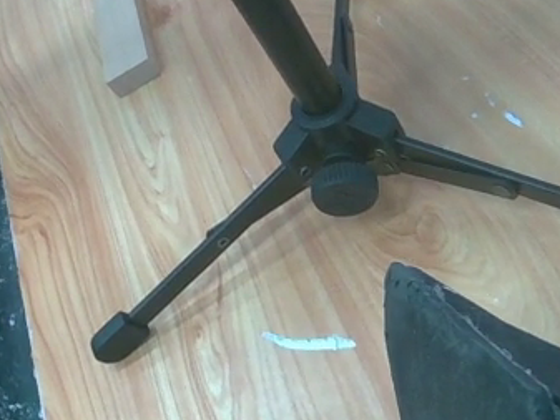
Input: Let me know the depth of point [83, 341]. Measure in centimetres.
Output: 29 cm
Input: Point [507, 238] — depth, in centimetres?
Output: 24 cm
Input: How much farther from the camera is point [73, 168] than point [539, 402], in centimetres?
Output: 26 cm
